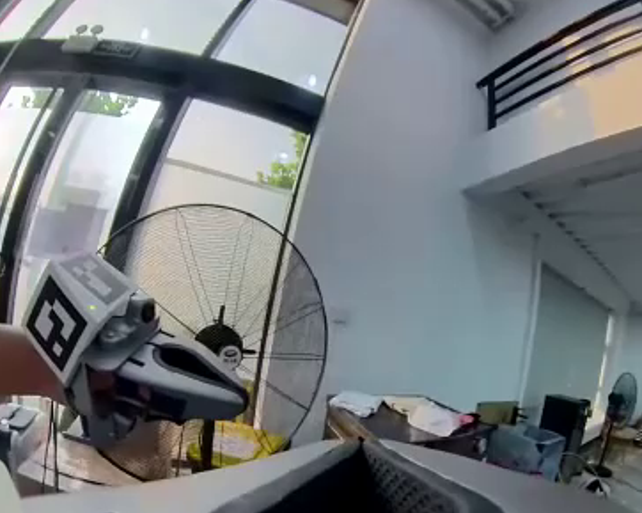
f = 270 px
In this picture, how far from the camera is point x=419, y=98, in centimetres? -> 198.0 centimetres.
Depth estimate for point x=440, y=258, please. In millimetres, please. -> 1826 millimetres.
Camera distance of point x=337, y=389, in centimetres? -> 145.6 centimetres.
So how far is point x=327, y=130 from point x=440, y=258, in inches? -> 45.7 inches.
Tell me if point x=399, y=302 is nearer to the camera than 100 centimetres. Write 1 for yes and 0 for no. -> 0
